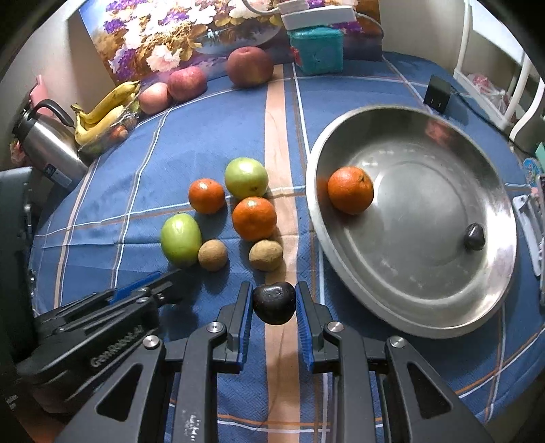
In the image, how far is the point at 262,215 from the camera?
6.26 inches

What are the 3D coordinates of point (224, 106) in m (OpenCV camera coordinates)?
(-0.071, -0.195, 0.270)

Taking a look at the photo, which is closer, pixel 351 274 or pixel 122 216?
pixel 351 274

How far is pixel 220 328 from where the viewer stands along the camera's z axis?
75 mm

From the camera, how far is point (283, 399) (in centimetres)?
12.8

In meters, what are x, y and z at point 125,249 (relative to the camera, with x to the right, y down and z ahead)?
(-0.182, 0.019, 0.215)

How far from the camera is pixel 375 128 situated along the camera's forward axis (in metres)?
0.185

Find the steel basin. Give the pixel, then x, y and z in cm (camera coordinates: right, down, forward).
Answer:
(344, 273), at (4.7, 2.5, 12.7)

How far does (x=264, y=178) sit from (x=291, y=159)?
0.160ft

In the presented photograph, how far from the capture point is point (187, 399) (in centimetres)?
4.2

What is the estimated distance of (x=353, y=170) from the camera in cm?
15.3

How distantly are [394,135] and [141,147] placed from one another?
38.0 cm

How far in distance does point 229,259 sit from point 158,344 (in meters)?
0.122

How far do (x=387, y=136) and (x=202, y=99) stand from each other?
303mm

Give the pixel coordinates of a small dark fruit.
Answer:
[475, 236]

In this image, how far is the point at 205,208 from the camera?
0.184m

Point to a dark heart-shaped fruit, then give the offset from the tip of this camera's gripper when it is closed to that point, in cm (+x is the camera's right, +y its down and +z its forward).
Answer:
[274, 303], offset (0.1, 0.0, -2.1)

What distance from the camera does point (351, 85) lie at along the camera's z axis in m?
0.240

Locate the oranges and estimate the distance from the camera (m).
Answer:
(254, 219), 0.159 m

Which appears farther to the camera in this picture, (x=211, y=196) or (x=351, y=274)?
(x=211, y=196)

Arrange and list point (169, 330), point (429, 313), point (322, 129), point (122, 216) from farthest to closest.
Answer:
1. point (122, 216)
2. point (322, 129)
3. point (169, 330)
4. point (429, 313)
